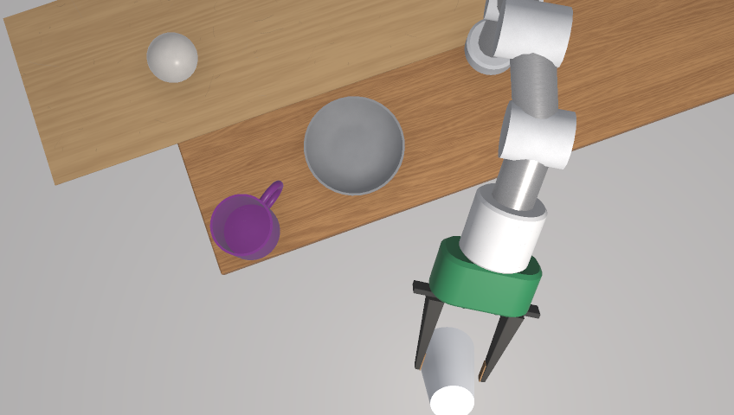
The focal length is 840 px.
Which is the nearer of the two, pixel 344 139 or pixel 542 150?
pixel 542 150

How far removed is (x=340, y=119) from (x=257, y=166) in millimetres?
130

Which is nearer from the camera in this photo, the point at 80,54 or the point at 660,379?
the point at 80,54

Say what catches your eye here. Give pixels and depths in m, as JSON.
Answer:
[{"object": "cup", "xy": [449, 372], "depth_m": 0.877}, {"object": "ball", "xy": [172, 57], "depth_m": 1.087}]

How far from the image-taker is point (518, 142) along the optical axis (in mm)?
755

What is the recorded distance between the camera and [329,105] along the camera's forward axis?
111.3cm

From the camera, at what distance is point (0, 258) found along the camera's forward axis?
172.9cm

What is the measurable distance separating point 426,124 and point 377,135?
69 mm

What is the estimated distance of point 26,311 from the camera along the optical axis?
1715 mm

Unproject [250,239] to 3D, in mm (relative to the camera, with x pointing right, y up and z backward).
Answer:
(-156, -44, -1121)

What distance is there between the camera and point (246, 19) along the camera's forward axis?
3.805ft

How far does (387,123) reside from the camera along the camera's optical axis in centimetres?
112.5

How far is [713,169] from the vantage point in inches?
68.78

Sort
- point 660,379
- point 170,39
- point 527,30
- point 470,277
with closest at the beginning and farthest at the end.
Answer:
point 527,30, point 470,277, point 170,39, point 660,379

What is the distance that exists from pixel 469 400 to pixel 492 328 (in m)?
0.85

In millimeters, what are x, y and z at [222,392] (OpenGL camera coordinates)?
(-292, -377, -1695)

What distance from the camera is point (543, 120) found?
75.4 centimetres

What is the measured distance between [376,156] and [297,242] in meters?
0.16
